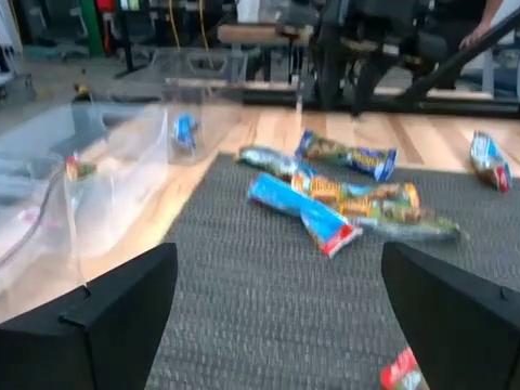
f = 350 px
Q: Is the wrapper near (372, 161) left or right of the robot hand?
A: Easy: right.
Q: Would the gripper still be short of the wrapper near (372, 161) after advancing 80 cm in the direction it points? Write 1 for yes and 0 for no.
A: 0
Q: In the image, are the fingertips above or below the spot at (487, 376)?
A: The fingertips appear above the spot at (487, 376) in the image.
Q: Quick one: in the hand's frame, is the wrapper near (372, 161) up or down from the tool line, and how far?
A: Shift 5.3 cm down.
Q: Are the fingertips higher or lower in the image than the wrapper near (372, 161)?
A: The fingertips are lower in the image.
